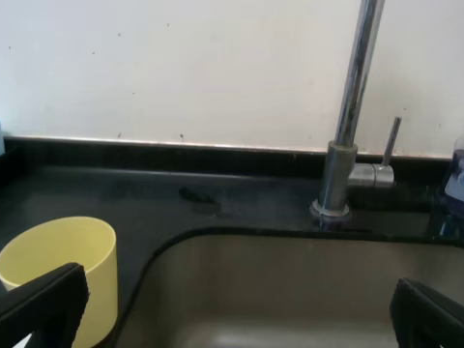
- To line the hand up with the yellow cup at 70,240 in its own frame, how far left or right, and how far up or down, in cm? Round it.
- To center the yellow cup at 70,240 on the tool axis, the gripper moves 15 cm to the left and 10 cm down.
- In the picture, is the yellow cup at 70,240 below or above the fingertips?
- In the picture, the yellow cup at 70,240 is above the fingertips.
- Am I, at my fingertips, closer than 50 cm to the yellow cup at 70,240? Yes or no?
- Yes
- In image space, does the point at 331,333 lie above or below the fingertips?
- In the camera image, the point at 331,333 is below the fingertips.
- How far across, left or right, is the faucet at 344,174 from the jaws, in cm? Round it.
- Measured sideways from the fingers, the position of the faucet at 344,174 is 13 cm to the right.
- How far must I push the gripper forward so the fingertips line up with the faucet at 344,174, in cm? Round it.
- For the fingertips to be even with the faucet at 344,174, the arm must advance 29 cm.
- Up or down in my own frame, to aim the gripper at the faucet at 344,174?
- For pointing at the faucet at 344,174, the required vertical shift in the end effector's frame is down.
